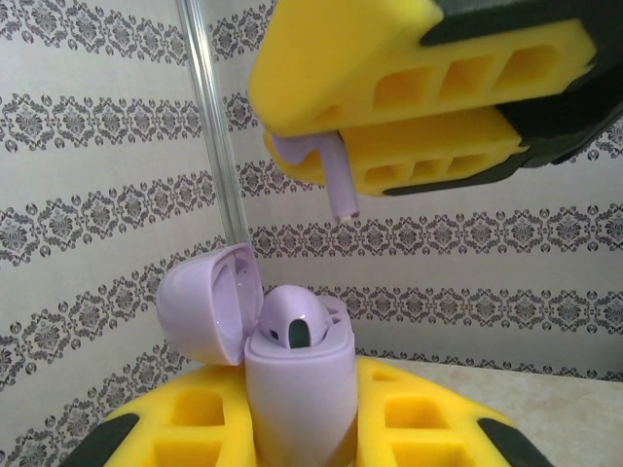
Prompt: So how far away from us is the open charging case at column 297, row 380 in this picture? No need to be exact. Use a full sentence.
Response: Along the camera's viewing axis, the open charging case at column 297, row 380 is 61 mm out.

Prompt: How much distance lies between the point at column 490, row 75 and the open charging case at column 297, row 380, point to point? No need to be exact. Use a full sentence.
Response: Measured point to point, the point at column 490, row 75 and the open charging case at column 297, row 380 are 64 mm apart.

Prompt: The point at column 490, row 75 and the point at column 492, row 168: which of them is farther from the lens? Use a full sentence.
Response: Of the two, the point at column 490, row 75 and the point at column 492, row 168, the farther is the point at column 492, row 168.

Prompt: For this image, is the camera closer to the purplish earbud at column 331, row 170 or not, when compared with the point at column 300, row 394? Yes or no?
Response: no

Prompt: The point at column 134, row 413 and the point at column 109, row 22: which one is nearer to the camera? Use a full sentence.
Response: Between the point at column 134, row 413 and the point at column 109, row 22, the one more in the foreground is the point at column 134, row 413.

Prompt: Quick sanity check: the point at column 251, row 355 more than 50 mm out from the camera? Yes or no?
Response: yes

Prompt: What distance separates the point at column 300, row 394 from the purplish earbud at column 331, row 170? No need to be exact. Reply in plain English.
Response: Straight-line distance, the point at column 300, row 394 to the purplish earbud at column 331, row 170: 49 mm.

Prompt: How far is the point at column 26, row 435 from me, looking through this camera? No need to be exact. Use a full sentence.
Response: Along the camera's viewing axis, the point at column 26, row 435 is 463 mm out.

